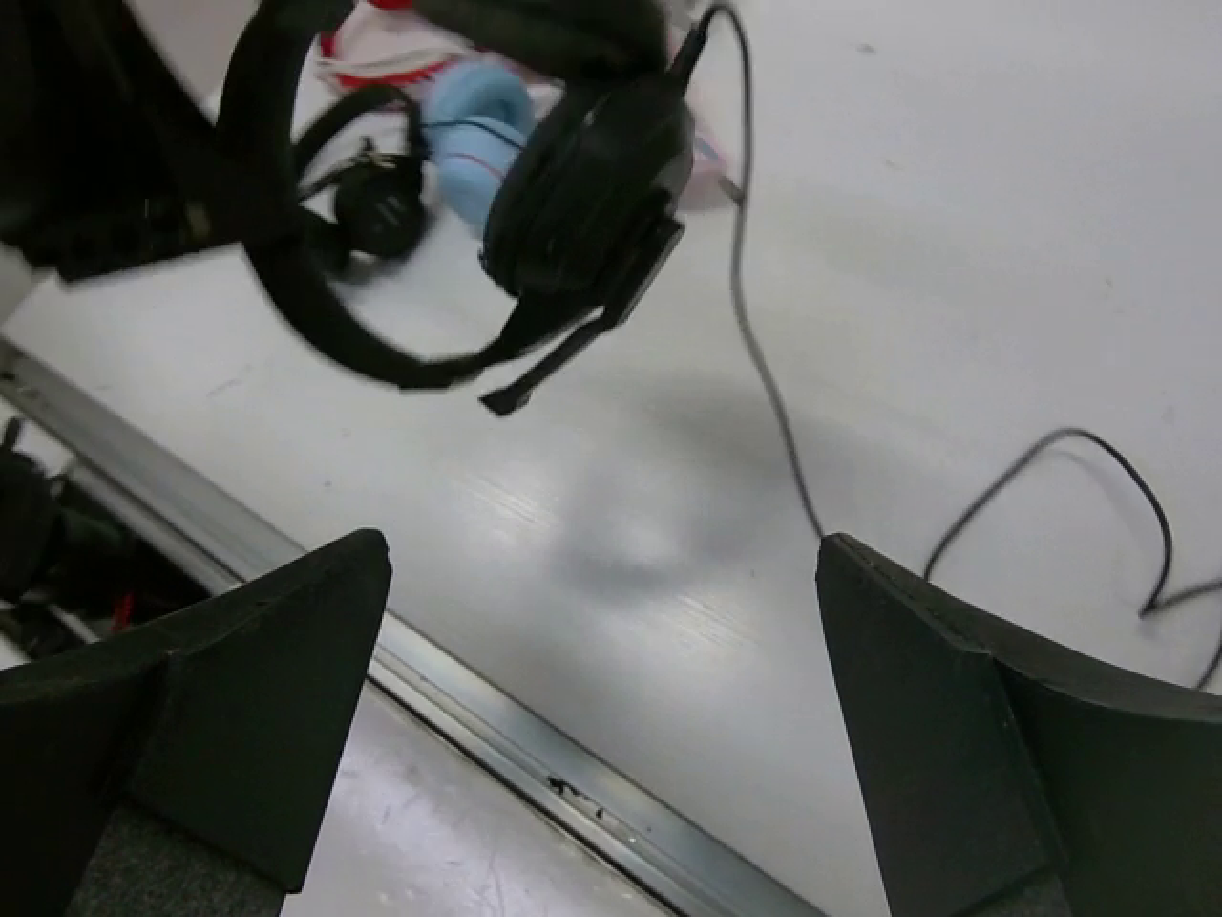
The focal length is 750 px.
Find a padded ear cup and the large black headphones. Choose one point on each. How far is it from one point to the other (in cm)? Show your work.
Padded ear cup: at (472, 157), depth ≈ 52.6 cm
Large black headphones: at (583, 228), depth ≈ 23.1 cm
Difference across the image ≈ 16.9 cm
Depth difference = 52.6 - 23.1 = 29.5 cm
Distance = sqrt(difference across the image^2 + depth difference^2) = sqrt(16.9^2 + 29.5^2) = 34.0 cm
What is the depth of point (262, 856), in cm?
10.0
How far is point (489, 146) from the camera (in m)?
0.527
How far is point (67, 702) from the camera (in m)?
0.066
